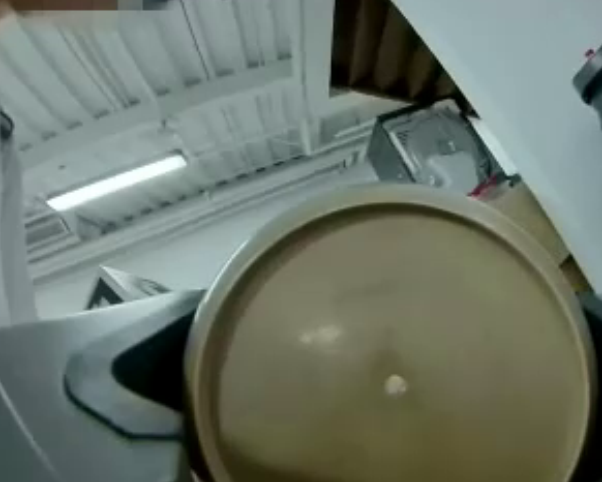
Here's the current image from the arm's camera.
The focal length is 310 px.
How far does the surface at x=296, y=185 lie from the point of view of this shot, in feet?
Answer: 11.9ft.
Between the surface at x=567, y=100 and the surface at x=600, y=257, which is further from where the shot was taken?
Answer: The surface at x=567, y=100.
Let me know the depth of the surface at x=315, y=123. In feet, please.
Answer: 9.0ft.
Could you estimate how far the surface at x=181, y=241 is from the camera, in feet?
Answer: 12.3ft.
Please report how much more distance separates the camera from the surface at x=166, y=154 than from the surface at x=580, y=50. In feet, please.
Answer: 5.4ft.
